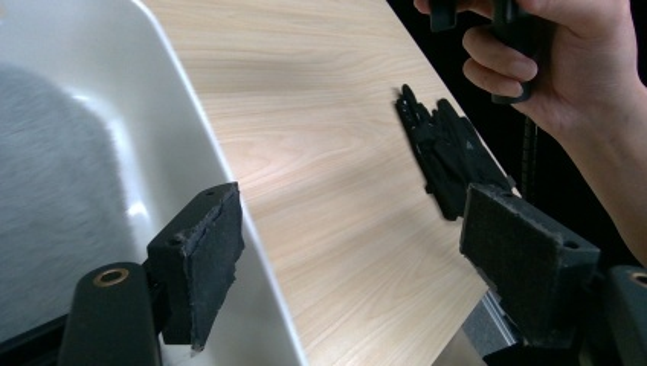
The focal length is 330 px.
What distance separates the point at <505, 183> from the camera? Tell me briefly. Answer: Around 20.5 inches.
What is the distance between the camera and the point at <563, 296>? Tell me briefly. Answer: 2.6 inches from the camera.
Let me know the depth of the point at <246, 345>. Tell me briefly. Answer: Around 6.6 inches.
